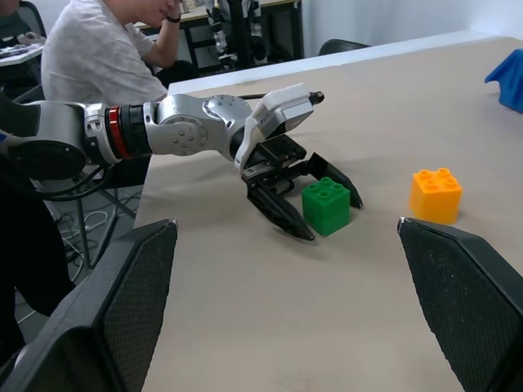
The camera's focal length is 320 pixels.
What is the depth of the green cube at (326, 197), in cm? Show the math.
True size ~ 5.3 cm
Edges: (326, 177), (326, 235)
Size in pixels = 235 - 177 = 58 px
Distance = focal length * true size / size in pixels = 320 * 5.3 / 58 = 29.2 cm
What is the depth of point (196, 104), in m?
0.35
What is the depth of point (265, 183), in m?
0.31
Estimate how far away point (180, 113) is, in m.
0.33
